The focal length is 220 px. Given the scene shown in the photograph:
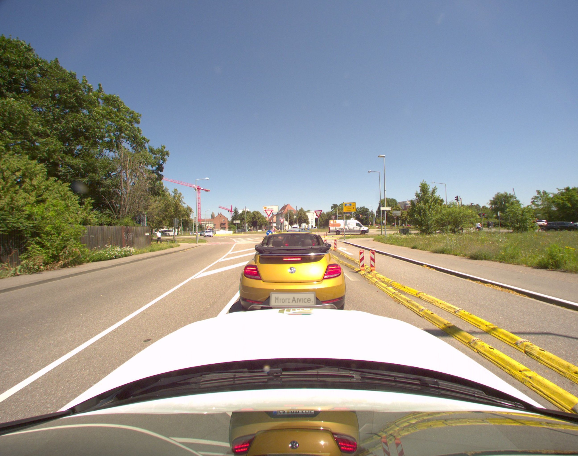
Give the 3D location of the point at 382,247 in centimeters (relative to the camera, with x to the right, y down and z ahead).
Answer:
(607, 136, 1467)

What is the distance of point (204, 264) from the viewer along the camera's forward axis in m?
9.86

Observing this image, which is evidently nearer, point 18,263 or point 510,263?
point 510,263

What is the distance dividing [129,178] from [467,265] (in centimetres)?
2270

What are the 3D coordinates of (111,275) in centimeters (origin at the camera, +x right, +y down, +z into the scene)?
(-702, 186, 834)

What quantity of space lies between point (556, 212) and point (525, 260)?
67.6 m

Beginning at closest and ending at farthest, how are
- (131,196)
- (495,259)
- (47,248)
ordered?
1. (495,259)
2. (47,248)
3. (131,196)

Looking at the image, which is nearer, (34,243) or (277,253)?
(277,253)

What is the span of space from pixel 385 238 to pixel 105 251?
783 inches

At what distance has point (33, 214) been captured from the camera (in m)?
11.2

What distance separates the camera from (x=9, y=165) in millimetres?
10589

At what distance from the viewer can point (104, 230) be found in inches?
531

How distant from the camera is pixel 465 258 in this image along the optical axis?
8716 millimetres

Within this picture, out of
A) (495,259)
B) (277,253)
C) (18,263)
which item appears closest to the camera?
(277,253)

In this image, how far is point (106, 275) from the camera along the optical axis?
8.42 metres

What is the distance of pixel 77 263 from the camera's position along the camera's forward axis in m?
10.9

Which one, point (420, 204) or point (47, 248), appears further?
point (420, 204)

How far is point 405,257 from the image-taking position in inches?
395

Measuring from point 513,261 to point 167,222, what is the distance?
45.6m

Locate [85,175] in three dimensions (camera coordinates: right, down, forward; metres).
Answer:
(-15.03, -3.65, 15.65)

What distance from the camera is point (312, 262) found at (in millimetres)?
3551

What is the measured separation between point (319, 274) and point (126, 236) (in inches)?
685

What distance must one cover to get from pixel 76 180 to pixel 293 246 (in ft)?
60.2
